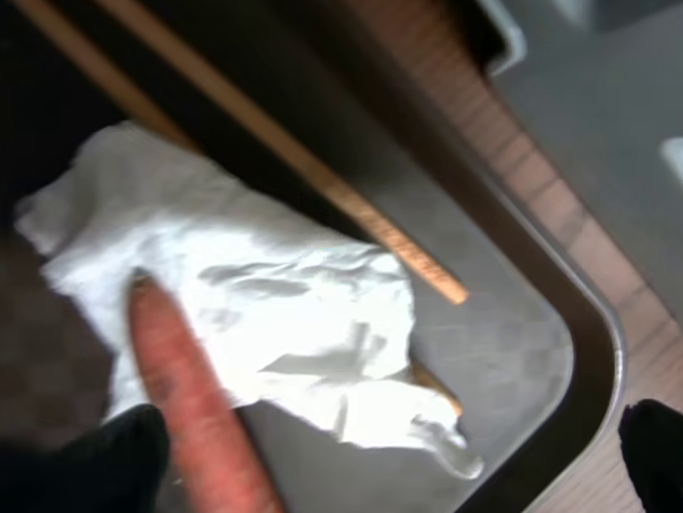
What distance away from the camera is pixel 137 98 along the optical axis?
14.8 cm

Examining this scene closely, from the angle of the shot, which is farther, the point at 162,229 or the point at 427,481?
the point at 427,481

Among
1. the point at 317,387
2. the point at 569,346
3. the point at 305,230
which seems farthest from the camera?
the point at 569,346

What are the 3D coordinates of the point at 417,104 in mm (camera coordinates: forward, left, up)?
(147, -23, 47)

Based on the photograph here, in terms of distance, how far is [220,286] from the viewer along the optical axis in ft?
0.511

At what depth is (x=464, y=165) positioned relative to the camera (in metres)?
0.152

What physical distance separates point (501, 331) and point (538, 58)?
10.1 centimetres

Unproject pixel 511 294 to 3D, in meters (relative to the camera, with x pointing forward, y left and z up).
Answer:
(0.179, -0.065, -0.014)

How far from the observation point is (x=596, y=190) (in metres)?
0.160

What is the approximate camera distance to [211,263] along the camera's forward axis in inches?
6.10

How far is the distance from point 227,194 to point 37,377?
9.2 cm

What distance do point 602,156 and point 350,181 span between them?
0.263ft

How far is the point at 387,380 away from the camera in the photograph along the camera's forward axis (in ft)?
0.509

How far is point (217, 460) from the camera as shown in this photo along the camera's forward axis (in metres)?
0.157

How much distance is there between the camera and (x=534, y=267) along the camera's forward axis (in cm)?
17.1

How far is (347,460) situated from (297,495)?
0.024m

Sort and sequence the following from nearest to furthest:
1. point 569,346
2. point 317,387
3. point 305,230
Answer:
point 305,230 < point 317,387 < point 569,346

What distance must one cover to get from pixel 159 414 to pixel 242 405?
0.269 feet

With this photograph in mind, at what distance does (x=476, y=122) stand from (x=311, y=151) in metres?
0.059

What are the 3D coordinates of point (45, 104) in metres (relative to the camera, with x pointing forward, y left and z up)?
(0.150, 0.086, 0.044)

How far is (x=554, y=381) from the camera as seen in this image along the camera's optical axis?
0.190 meters

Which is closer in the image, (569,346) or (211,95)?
(211,95)

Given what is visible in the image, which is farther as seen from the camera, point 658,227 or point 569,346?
point 569,346
